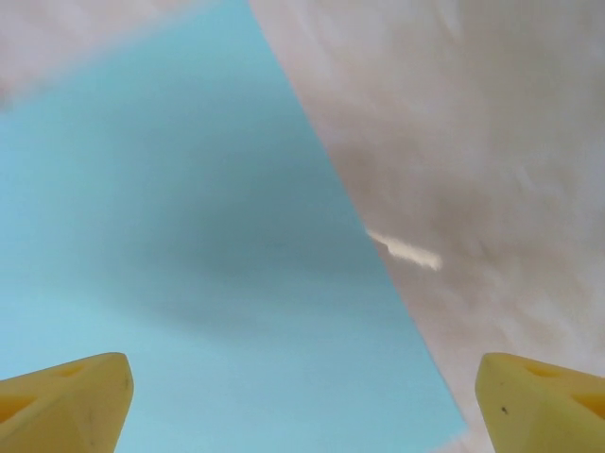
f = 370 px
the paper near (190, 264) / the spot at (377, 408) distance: 94 mm
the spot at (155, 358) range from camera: 135 mm
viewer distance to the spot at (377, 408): 149 mm
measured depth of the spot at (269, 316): 138 mm
